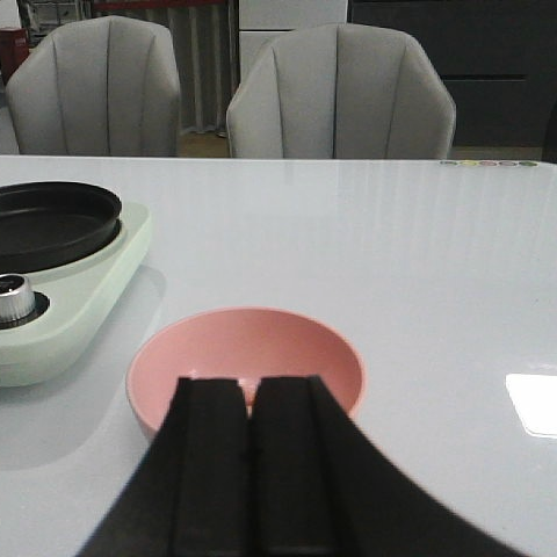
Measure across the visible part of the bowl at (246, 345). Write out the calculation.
Real span ≈ 13.5 cm
Edges: (127, 379), (359, 355)
Apparent span = √((359 - 127)² + (379 - 355)²) = 233 px
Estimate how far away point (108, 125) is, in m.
1.647
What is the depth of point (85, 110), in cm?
162.8
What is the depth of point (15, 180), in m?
0.832
